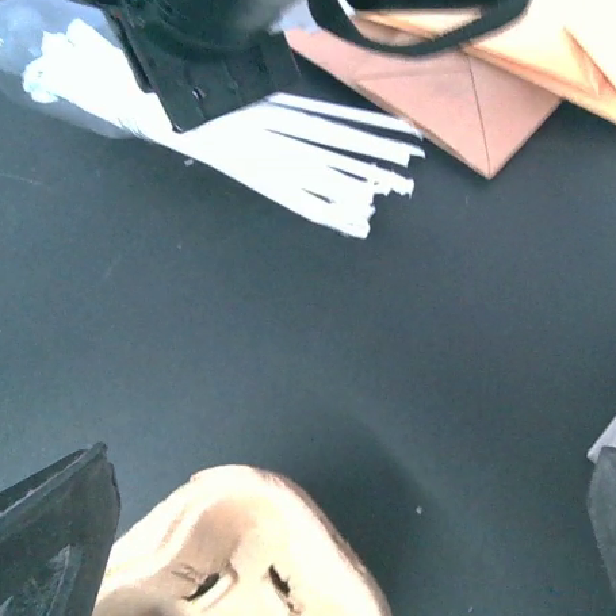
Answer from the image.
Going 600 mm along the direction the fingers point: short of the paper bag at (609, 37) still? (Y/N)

N.

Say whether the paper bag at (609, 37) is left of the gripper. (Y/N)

N.

